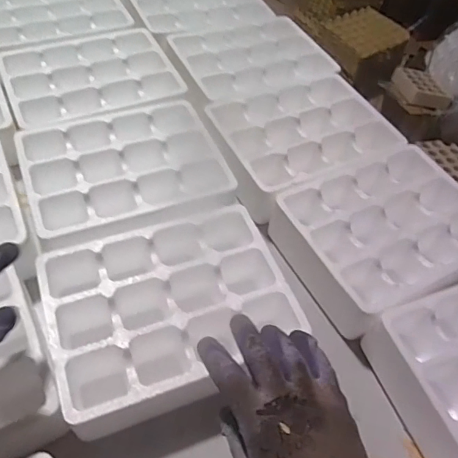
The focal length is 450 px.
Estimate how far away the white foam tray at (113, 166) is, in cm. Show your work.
Edge pixels: (27, 199), (219, 151)
Physical span ≈ 25.0 cm
Span in pixels = √((219 - 27)² + (199 - 151)²) = 198 px
Depth = focal length · physical span / span in pixels = 450 · 25.0 / 198 = 56.8 cm
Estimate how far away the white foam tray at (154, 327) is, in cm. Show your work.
Edge pixels: (50, 352), (283, 275)
Physical span ≈ 26.5 cm
Span in pixels = √((283 - 50)² + (352 - 275)²) = 245 px
Depth = focal length · physical span / span in pixels = 450 · 26.5 / 245 = 48.7 cm
